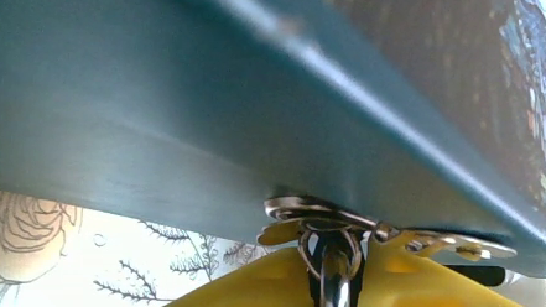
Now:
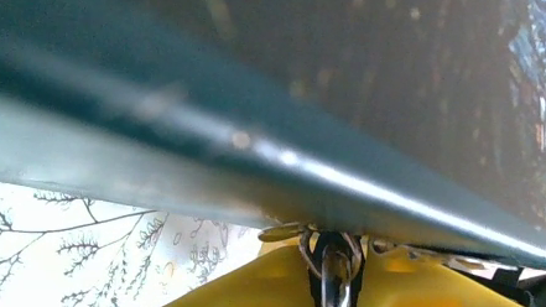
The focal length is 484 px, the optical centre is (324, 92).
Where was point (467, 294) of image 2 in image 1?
on the gripper
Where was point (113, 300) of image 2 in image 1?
out of view
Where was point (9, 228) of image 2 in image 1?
[154, 297]
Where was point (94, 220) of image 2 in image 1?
hidden
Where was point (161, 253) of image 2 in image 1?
out of view
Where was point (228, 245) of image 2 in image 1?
out of view
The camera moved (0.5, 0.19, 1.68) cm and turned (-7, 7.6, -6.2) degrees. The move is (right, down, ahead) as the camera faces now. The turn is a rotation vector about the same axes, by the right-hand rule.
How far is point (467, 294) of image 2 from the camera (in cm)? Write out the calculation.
In image 1: it moves with the camera, so can't triangulate
Estimated depth: about 7.0 cm
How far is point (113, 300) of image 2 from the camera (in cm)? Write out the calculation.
In image 1: out of view, so can't triangulate
Estimated depth: about 15.5 cm
